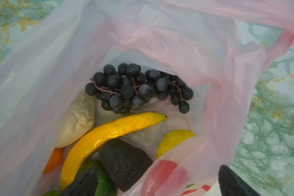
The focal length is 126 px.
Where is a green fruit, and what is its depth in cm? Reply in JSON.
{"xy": [105, 185], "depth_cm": 17.3}
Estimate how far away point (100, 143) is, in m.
0.20
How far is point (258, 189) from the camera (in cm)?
21.0
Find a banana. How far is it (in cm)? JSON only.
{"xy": [107, 135], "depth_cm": 19.4}
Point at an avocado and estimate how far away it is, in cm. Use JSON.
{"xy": [123, 162], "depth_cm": 17.3}
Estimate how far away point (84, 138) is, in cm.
19.4
